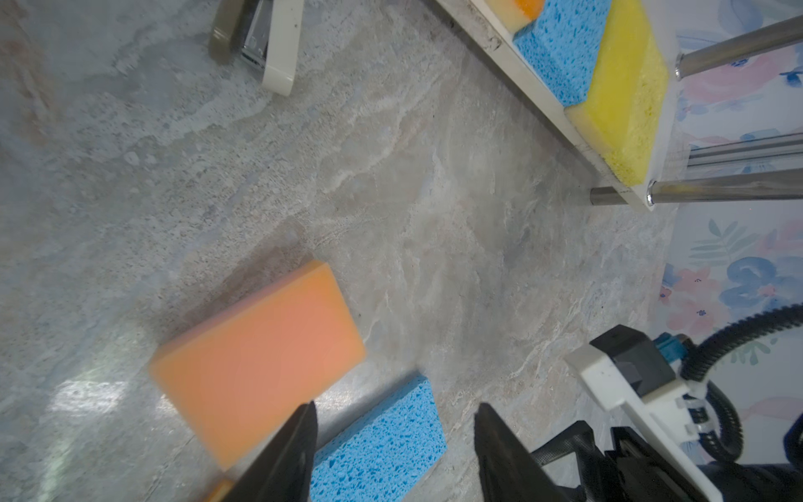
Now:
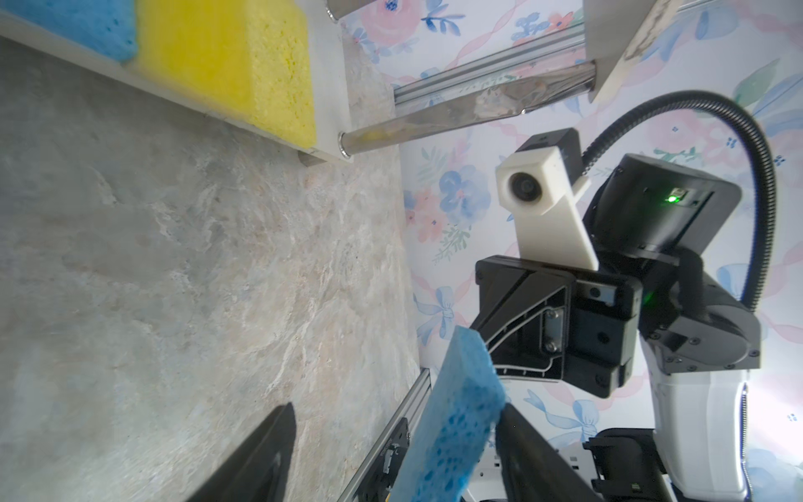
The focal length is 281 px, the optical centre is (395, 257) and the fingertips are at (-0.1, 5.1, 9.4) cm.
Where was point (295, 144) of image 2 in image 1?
[621, 180]
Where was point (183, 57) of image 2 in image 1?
[601, 105]
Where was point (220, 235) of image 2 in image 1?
[527, 237]
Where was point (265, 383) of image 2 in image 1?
[511, 369]
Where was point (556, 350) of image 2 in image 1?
out of view
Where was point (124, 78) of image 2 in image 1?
[555, 117]
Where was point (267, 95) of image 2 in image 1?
[628, 136]
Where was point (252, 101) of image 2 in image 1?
[620, 140]
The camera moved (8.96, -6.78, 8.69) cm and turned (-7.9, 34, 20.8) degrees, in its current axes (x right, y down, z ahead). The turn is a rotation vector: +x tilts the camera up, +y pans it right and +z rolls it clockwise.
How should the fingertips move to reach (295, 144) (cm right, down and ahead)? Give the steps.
Same point in image 1: (621, 180)
Lens distortion: small
With the camera's turn undone = (621, 180) rotated by (7.9, -34, -20.8) degrees = (387, 119)
Disparity in x = 387 - 295 = 92 px
Pixels from centre = 387 - 395 = -8 px
Depth = (focal length · move right - pixels from centre · move ahead) / disparity = (281 · 8.96 - (-8) · 8.69) / 92 = (2517.76 - (-69.52)) / 92 = 2587.28 / 92 = 28.1 cm
Right of the camera ≈ -10.0 cm
Down from the camera ≈ -10.7 cm
From the fingertips = (right, down, depth) - fingertips = (-10.0, -10.7, 28.1) - (-0.1, 5.1, 9.4) = (-9.9, -15.8, 18.7) cm
Between the fingers? no
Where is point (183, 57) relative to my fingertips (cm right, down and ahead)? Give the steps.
Same point in image 1: (601, 105)
Lens distortion: small
With the camera's turn undone = (601, 105) rotated by (7.9, -34, -20.8) degrees = (352, 49)
Disparity in x = 352 - 183 = 169 px
Pixels from centre = 352 - 395 = -43 px
Depth = (focal length · move right - pixels from centre · move ahead) / disparity = (281 · 8.96 - (-43) · 8.69) / 169 = (2517.76 - (-373.67)) / 169 = 2891.43 / 169 = 17.1 cm
Right of the camera ≈ -12.9 cm
Down from the camera ≈ -11.4 cm
From the fingertips = (right, down, depth) - fingertips = (-12.9, -11.4, 17.1) - (-0.1, 5.1, 9.4) = (-12.8, -16.5, 7.7) cm
Between the fingers? no
